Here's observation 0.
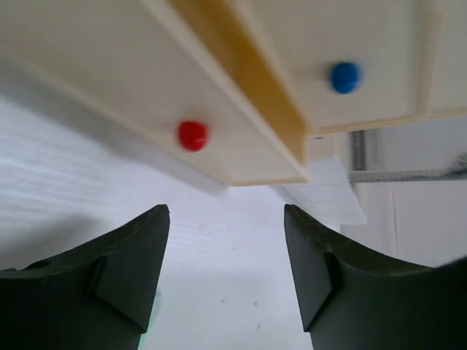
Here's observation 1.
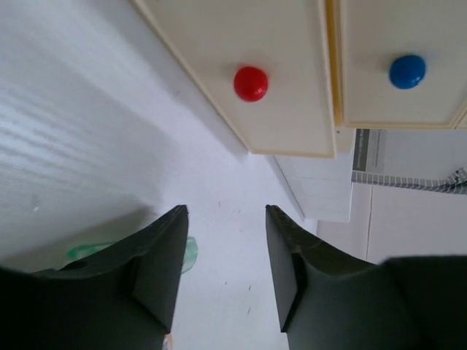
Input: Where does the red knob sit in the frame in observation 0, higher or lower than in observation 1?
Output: Lower
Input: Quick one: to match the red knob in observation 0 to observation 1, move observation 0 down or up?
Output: Up
